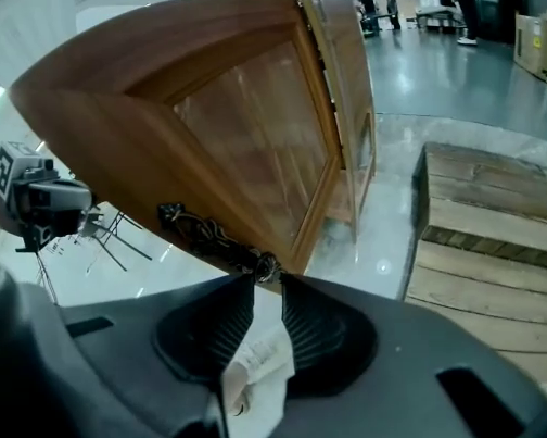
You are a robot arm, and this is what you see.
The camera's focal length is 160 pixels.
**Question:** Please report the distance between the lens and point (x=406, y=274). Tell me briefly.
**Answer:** It's 17.9 inches away.

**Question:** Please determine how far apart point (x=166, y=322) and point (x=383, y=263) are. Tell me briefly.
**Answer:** roughly 24.9 inches

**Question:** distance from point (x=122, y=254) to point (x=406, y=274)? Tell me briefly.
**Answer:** About 71.6 inches.

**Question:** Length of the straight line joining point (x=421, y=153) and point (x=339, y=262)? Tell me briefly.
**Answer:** About 21.5 inches.

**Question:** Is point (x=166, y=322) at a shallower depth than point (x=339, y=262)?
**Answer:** Yes

